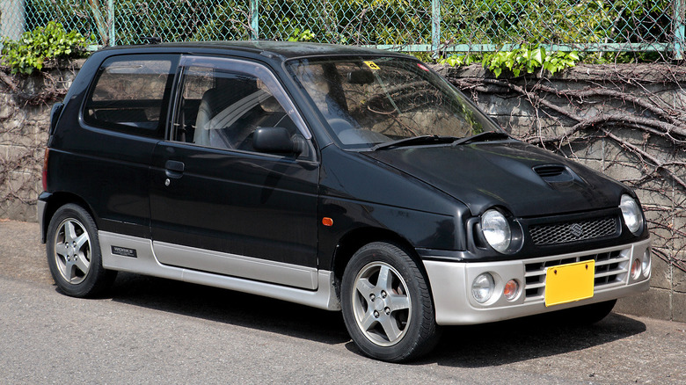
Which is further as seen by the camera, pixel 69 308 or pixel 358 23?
pixel 358 23

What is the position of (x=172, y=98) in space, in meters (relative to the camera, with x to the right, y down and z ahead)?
(-1.15, -0.64, 6.08)

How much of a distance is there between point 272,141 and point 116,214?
1.65m

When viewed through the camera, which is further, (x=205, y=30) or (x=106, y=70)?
(x=205, y=30)

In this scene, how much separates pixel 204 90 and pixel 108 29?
4621mm

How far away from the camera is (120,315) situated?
6.18 meters

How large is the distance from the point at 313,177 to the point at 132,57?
212 cm

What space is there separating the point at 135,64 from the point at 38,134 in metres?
4.05

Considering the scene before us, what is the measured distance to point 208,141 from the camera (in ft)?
19.1

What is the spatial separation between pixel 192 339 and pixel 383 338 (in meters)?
1.26

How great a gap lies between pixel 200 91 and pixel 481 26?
2.78 meters

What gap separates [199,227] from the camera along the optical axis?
5.78 meters

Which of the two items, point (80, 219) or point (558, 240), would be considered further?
point (80, 219)

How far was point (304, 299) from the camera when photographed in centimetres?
535

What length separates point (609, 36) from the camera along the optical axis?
7012 millimetres

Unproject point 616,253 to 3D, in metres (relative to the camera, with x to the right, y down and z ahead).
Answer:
(1.58, 0.35, 5.18)

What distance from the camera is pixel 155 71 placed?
249 inches

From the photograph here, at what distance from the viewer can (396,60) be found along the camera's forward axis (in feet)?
20.3

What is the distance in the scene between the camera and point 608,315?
6.34m

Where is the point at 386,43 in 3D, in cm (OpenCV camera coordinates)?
(39, -135, 815)

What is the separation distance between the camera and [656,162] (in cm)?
637

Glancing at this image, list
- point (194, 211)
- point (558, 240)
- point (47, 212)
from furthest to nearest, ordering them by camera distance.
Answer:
point (47, 212) > point (194, 211) > point (558, 240)

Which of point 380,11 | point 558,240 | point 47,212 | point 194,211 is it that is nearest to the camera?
point 558,240
